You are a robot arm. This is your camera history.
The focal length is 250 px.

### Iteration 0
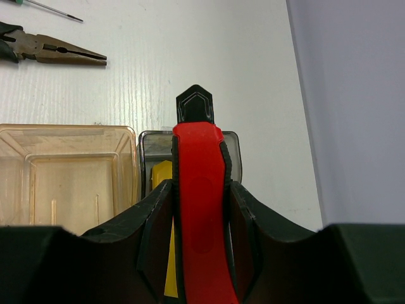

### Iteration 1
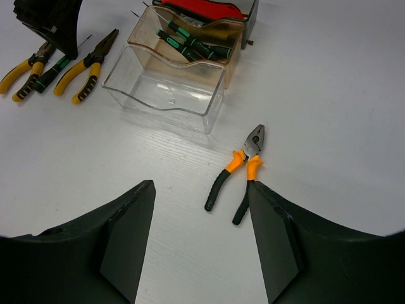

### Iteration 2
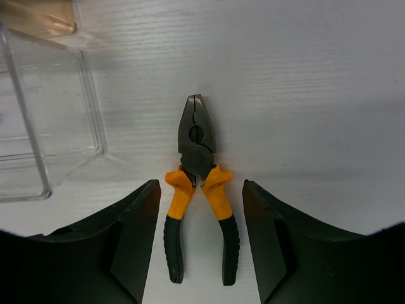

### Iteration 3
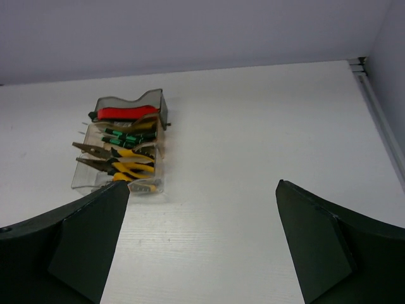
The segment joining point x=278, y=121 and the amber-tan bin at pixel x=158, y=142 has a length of 26 cm.
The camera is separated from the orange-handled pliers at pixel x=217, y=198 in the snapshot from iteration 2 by 16 cm.
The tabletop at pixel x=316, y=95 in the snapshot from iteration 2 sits 15 cm from the camera.
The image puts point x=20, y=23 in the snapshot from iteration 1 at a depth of 50 cm.
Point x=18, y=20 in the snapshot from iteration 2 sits 16 cm from the camera.
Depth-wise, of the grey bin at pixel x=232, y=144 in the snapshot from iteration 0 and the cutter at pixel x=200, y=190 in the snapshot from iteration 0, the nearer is the cutter.
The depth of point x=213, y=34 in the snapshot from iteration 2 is 15 cm.
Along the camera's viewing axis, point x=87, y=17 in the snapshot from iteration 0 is 24 cm out.
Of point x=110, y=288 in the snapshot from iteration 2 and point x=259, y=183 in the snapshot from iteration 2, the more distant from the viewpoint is point x=259, y=183 in the snapshot from iteration 2.
